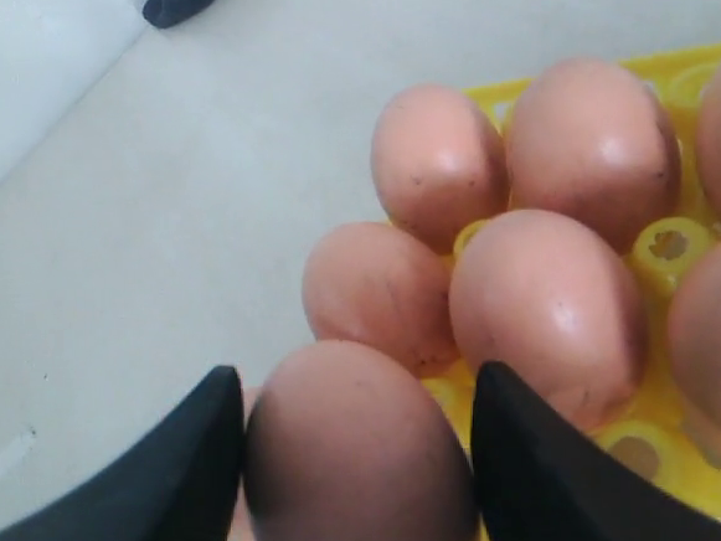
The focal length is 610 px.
| front-most of the spot at pixel [73, 288], the spot at pixel [703, 385] | the spot at pixel [703, 385] |
| line length the spot at pixel [571, 227] to the spot at pixel [73, 288] | 0.373 metres |
| distance from camera to the spot at pixel [540, 465] | 0.082 metres |
| farthest of the spot at pixel [243, 226] and the spot at pixel [394, 402] | the spot at pixel [243, 226] |
| more distant of the spot at pixel [571, 227] / the spot at pixel [272, 474] | the spot at pixel [571, 227] |
